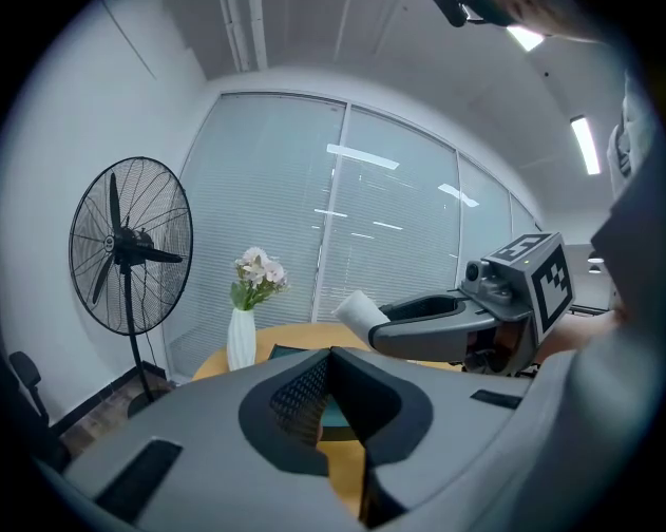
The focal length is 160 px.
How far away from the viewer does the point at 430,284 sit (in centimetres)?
108.0

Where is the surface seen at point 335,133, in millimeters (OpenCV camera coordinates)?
(14, -946, 945)

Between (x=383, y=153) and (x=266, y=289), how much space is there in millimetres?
1220

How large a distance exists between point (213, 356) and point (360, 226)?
973 millimetres

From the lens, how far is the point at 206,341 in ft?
2.711

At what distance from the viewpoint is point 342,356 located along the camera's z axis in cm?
9.0

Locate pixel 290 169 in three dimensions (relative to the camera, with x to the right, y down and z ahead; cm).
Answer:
(-26.8, -61.5, 90.7)

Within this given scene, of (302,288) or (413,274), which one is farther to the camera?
(413,274)

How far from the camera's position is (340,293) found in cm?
96.9

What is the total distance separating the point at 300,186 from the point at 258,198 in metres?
0.271

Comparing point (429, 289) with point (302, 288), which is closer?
point (302, 288)

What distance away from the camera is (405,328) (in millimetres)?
112

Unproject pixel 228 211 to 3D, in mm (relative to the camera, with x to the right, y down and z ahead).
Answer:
(-642, -336, 852)

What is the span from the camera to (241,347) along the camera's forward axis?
0.326 m

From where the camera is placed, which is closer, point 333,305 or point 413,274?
point 333,305

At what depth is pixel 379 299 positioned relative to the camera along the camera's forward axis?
1013 millimetres

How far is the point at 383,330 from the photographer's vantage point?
12.0cm

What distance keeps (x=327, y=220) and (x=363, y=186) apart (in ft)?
1.126

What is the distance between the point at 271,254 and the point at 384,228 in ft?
2.402

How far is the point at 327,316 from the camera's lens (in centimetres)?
95.8

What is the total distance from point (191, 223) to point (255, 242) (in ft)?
1.326
